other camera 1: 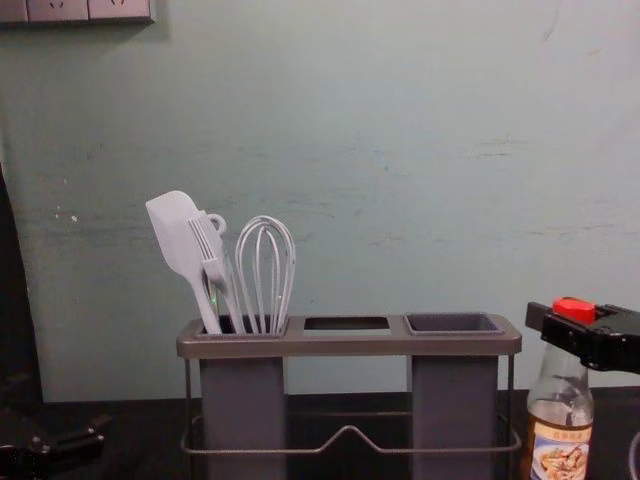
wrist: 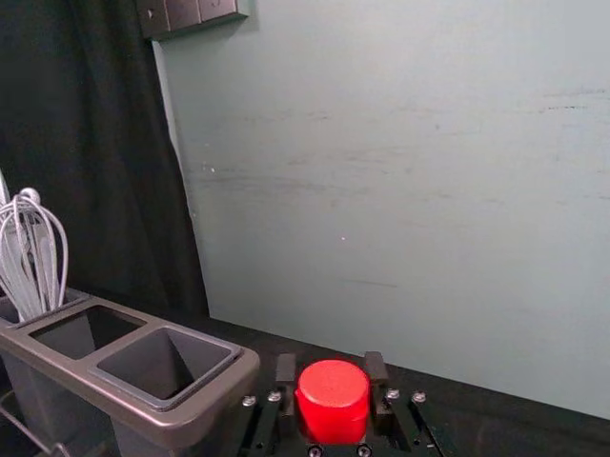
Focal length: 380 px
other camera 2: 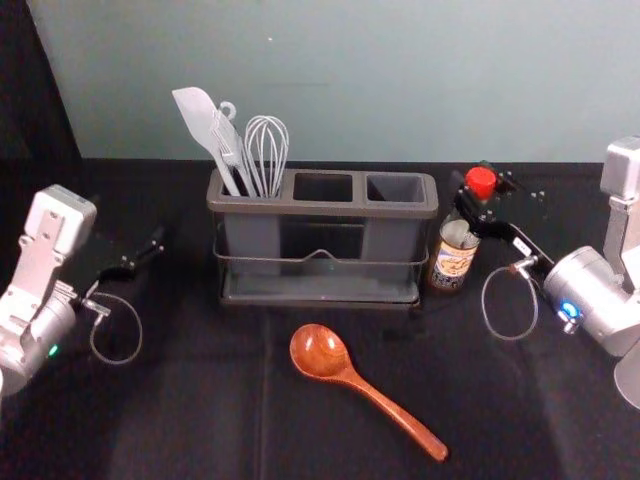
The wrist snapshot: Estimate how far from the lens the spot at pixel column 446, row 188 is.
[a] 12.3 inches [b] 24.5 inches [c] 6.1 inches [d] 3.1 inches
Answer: b
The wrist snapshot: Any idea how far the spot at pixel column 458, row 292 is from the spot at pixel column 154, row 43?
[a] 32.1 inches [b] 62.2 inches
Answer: a
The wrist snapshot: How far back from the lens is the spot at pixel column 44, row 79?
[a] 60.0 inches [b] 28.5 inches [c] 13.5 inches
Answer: b
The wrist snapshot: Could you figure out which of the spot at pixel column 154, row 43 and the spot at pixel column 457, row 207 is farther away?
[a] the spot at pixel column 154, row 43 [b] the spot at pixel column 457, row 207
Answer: a
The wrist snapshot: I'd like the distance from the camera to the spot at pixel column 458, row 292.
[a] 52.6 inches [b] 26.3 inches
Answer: b
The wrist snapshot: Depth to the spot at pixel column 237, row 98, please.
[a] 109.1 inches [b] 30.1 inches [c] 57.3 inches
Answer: b
